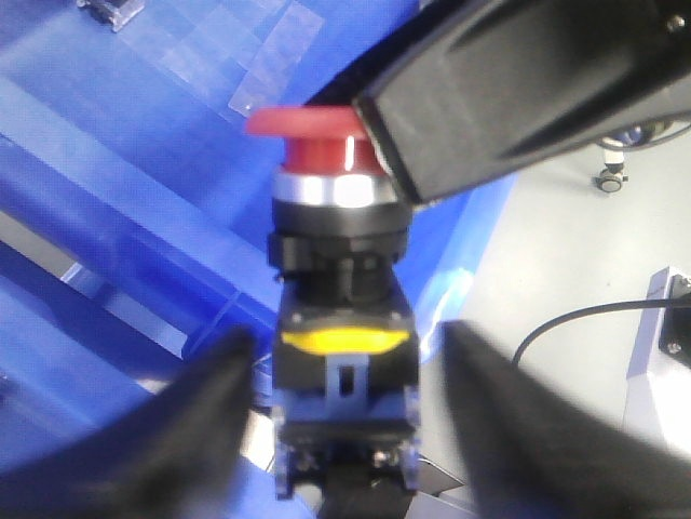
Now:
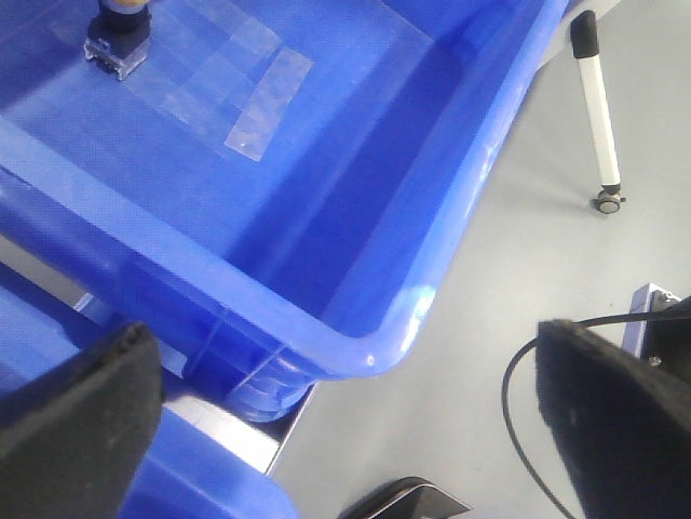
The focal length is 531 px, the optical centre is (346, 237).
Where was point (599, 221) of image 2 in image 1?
[601, 199]
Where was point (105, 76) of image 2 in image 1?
[98, 26]
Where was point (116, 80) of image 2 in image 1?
[110, 31]
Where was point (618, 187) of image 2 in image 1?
[621, 166]
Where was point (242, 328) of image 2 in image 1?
[254, 311]
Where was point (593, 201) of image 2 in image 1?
[595, 179]
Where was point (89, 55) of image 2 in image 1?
[80, 2]
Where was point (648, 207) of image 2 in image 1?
[650, 186]
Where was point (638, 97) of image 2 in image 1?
hidden
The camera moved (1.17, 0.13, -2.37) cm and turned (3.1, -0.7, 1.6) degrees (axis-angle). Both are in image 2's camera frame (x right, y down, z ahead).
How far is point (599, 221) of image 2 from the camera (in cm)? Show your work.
In image 1: (601, 199)
Lens distortion: small
Without the rotation = (601, 199) rotated by (-3.1, 0.7, -1.6) degrees = (608, 220)
Parallax in x = 608 − 599 = 9 px, too small to triangulate
Depth by eye ≈ 141.9 cm
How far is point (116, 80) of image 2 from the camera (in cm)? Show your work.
In image 1: (110, 31)
Lens distortion: small
Without the rotation = (110, 31) rotated by (-3.1, 0.7, -1.6) degrees = (117, 71)
Parallax in y = 71 − 80 = -9 px, too small to triangulate
Depth by eye ≈ 36.6 cm
